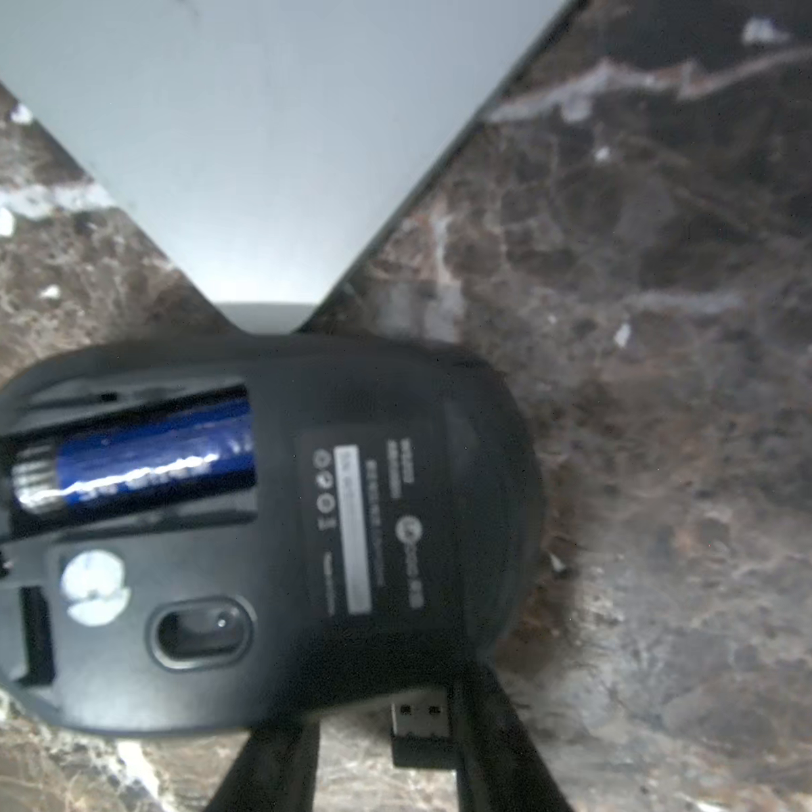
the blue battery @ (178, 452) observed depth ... 6.8 centimetres
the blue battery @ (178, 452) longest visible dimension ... 3.8 centimetres
